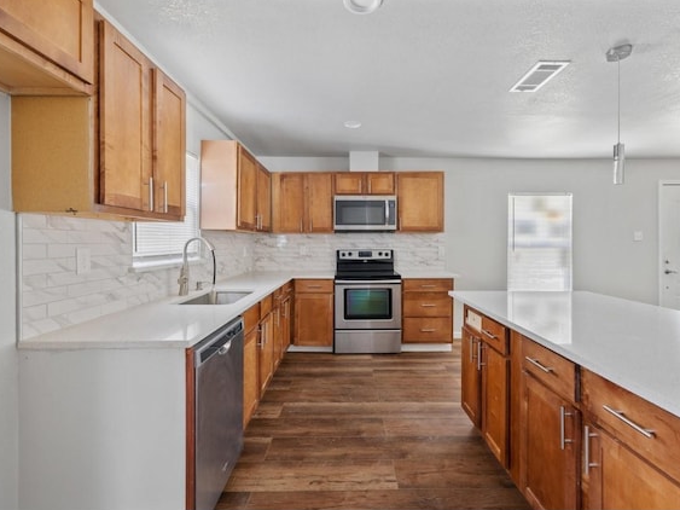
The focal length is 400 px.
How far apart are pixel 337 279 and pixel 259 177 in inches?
53.8

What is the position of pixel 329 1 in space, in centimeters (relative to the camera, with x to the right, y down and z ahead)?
(-5, -117, 183)

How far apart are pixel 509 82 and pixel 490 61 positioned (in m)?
0.40

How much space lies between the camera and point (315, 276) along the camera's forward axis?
4440mm

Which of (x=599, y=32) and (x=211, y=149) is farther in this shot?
(x=211, y=149)

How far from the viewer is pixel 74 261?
1.84m

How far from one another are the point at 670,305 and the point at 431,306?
332cm

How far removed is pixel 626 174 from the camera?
16.6 feet

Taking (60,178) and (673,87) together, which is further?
(673,87)

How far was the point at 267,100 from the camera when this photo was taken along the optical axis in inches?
122

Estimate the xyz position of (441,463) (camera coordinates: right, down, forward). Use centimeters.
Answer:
(56, 115, 217)

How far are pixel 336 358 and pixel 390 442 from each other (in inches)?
71.1

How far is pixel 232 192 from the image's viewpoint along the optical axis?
10.9 ft

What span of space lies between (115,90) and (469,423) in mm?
2712

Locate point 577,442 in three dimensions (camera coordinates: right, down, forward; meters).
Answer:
(0.82, 0.65, 1.35)

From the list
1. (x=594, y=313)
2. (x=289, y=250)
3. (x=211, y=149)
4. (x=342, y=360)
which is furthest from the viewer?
(x=289, y=250)

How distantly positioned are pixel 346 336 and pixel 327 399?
4.22 ft

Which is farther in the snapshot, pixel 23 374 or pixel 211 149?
pixel 211 149

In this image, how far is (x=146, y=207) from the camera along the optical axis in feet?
6.08

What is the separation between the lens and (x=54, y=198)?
4.90 ft

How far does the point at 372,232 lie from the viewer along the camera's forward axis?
4966mm

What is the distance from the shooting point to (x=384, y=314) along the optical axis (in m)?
4.33

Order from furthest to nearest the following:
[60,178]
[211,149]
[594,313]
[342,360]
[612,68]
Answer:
[342,360] → [211,149] → [612,68] → [594,313] → [60,178]
